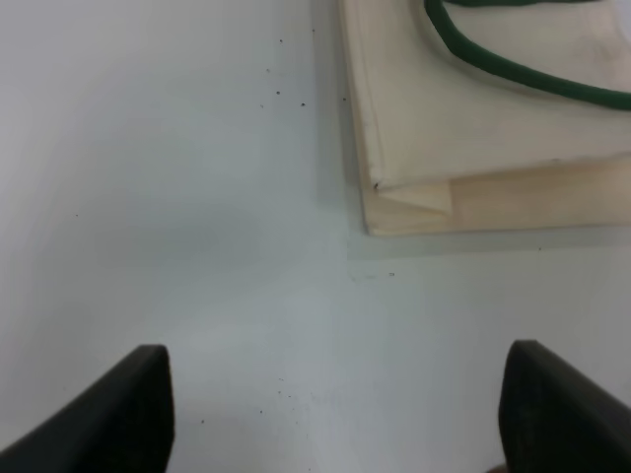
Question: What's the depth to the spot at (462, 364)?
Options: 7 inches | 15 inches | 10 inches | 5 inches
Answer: 15 inches

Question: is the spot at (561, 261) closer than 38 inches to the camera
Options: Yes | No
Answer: Yes

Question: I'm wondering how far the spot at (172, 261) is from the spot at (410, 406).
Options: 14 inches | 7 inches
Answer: 7 inches

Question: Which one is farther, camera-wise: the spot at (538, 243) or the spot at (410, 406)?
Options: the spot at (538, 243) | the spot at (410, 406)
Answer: the spot at (538, 243)

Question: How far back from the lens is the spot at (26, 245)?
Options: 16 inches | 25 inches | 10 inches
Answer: 16 inches

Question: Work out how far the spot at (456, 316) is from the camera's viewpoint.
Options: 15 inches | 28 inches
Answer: 15 inches

